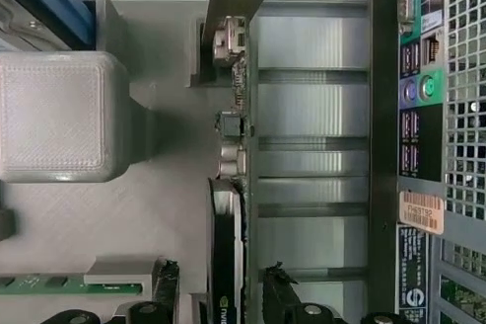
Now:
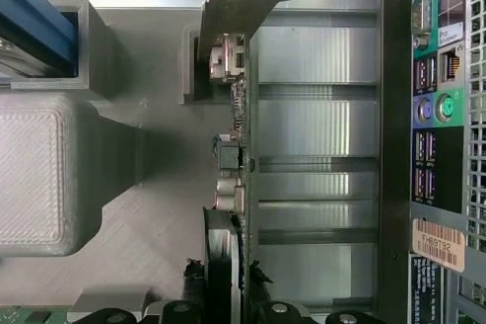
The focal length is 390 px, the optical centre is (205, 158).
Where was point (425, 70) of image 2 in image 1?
[410, 55]
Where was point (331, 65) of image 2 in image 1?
[325, 52]
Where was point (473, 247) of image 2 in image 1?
[451, 210]
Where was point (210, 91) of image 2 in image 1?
[213, 75]
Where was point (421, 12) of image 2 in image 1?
[406, 2]
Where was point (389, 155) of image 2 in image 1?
[378, 133]
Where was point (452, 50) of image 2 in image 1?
[433, 35]
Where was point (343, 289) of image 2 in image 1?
[337, 259]
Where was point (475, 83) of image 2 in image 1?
[452, 64]
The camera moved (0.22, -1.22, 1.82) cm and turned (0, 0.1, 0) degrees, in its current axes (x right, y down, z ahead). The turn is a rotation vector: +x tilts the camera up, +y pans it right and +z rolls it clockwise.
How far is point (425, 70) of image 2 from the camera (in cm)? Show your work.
In image 1: (410, 55)
Lens distortion: small
Corrected for the turn = (410, 55) rotated by (0, -0.1, 0) degrees = (409, 55)
Parallax in x = 409 − 425 = -16 px
Pixels from centre = 409 − 205 = 204 px
Depth = (focal length × move right − pixels from centre × move ahead) / parallax = (390 × 0.22 − 204 × 1.82) / (-16) = (85.8 − 371.28) / (-16) = -285.48 / (-16) = 17.8 cm
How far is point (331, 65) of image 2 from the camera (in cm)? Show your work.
In image 1: (325, 52)
Lens distortion: small
Corrected for the turn = (325, 52) rotated by (0, -0.1, 0) degrees = (324, 52)
Parallax in y = 52 − 65 = -13 px
Pixels from centre = 52 − 158 = -106 px
Depth = (focal length × move down − pixels from centre × move ahead) / parallax = (390 × (-1.22) − (-106) × 1.82) / (-13) = (-475.8 − (-192.92)) / (-13) = -282.88 / (-13) = 21.8 cm
